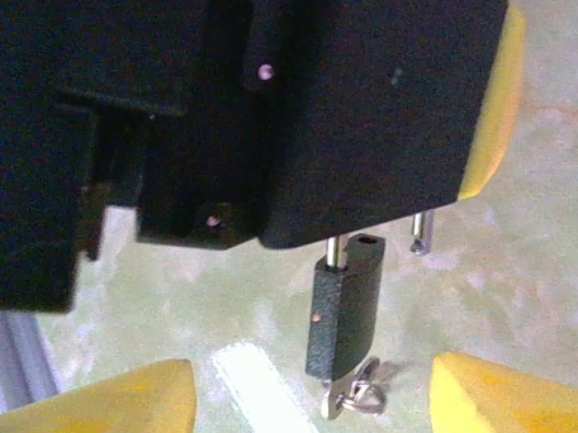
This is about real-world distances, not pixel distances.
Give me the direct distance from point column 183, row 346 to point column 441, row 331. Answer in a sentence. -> A straight line from point column 183, row 346 to point column 441, row 331 would be 0.116m long.
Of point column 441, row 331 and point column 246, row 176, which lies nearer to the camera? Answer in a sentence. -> Looking at point column 441, row 331 and point column 246, row 176, what sits nearer the lens is point column 246, row 176.
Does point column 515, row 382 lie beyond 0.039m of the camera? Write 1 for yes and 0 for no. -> 1
